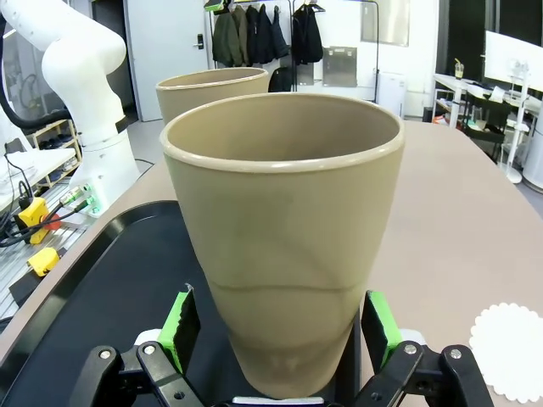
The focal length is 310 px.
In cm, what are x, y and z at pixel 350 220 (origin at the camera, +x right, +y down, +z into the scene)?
(2.2, 0.2, 8.4)

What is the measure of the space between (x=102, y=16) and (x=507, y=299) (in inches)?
222.09

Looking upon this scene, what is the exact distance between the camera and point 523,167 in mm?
2303

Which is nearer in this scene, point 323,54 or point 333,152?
point 333,152

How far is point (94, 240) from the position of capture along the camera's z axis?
0.942ft

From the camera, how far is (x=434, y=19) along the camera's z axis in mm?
2839

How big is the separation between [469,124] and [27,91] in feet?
14.43

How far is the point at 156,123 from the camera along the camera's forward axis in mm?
3833

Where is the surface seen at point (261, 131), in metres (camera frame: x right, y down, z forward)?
(-0.005, -0.039, 0.144)

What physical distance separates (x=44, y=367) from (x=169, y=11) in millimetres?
4226

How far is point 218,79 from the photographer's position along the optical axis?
24.8 centimetres

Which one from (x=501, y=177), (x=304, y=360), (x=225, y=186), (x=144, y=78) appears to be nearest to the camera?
(x=225, y=186)

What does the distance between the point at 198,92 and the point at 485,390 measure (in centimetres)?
20.7

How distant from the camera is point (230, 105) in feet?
0.43

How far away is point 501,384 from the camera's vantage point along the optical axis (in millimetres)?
148

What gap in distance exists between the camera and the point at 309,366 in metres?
0.14

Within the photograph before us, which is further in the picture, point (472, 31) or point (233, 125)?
point (472, 31)

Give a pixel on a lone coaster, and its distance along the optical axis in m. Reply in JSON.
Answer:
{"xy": [509, 348], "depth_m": 0.171}
